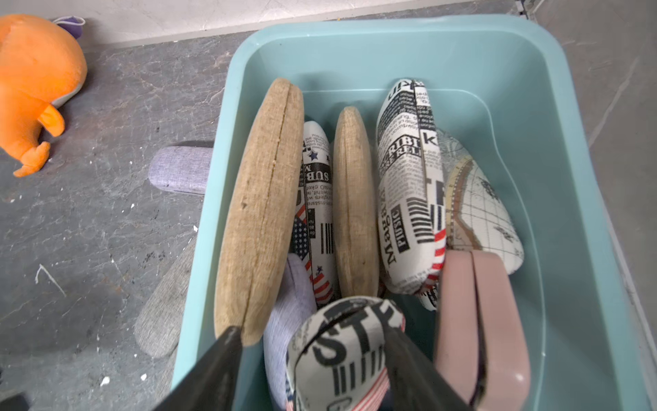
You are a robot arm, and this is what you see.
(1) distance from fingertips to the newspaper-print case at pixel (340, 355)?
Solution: 1.1 centimetres
